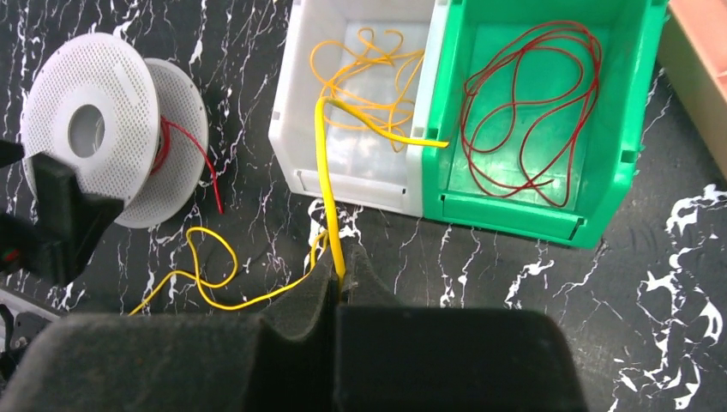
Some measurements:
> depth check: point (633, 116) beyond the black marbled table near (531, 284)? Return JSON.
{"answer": false}
